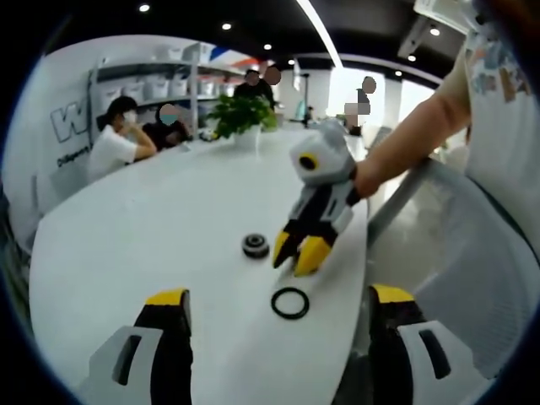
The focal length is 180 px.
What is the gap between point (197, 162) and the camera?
0.714 meters

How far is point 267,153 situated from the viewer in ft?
2.677

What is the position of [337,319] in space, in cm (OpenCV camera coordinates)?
(7.5, 13.8, 18.0)

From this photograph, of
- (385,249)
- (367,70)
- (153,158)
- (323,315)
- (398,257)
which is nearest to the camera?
(323,315)

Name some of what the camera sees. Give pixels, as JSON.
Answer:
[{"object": "ring", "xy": [275, 304]}]

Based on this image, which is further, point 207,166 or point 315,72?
point 315,72

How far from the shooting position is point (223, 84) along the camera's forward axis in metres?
2.523

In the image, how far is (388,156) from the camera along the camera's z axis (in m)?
0.248

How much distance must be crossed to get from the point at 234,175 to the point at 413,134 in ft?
1.680

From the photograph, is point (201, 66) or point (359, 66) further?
point (359, 66)

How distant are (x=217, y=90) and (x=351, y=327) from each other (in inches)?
129.54

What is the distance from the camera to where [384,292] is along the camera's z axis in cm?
8.8

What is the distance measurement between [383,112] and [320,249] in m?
5.438

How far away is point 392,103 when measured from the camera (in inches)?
141.48

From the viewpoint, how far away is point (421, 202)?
9.46 inches

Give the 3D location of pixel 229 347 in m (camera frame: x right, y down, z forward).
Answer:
(-0.051, 0.154, 0.149)

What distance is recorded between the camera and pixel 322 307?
197mm

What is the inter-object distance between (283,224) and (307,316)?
193mm
